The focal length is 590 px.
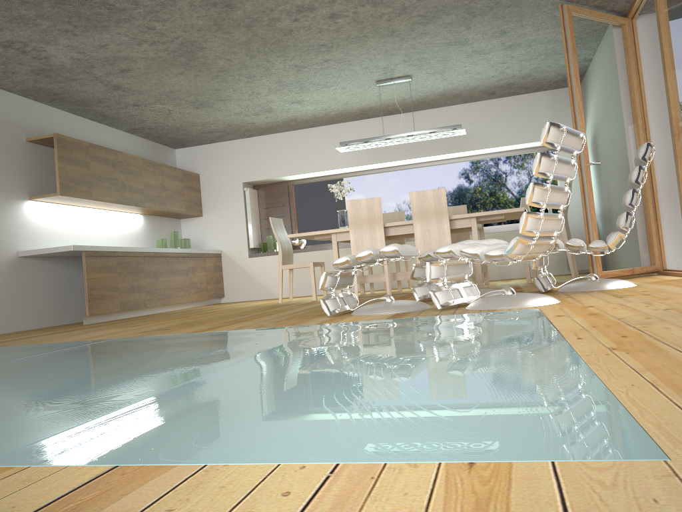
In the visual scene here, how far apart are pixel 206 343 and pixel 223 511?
2198 millimetres

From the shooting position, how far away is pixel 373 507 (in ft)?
2.28

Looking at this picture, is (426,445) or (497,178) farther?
(497,178)

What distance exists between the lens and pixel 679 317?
7.19 feet

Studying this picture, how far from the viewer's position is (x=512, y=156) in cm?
837

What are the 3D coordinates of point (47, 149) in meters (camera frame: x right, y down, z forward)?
(-3.25, -0.99, 6.53)

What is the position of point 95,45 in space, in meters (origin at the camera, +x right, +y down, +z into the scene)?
(-2.14, -1.68, 5.15)

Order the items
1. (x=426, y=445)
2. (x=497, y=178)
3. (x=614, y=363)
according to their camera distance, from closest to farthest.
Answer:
(x=426, y=445)
(x=614, y=363)
(x=497, y=178)

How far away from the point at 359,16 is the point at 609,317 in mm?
3581

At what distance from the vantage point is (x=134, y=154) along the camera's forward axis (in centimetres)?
816

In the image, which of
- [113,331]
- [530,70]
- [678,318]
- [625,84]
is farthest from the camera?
[530,70]

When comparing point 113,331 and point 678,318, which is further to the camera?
point 113,331

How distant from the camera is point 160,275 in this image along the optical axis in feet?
23.9

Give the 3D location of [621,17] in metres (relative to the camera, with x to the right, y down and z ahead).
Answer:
(2.61, -2.06, 5.49)

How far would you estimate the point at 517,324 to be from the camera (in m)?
2.46

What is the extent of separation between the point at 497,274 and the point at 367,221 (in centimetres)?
273

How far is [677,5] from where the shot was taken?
167 inches

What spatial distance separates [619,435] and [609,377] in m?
0.43

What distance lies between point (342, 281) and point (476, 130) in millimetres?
4766

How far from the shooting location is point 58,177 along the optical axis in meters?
6.12

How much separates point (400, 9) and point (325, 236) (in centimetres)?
262

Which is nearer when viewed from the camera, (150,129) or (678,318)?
(678,318)

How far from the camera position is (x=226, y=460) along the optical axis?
0.94 metres
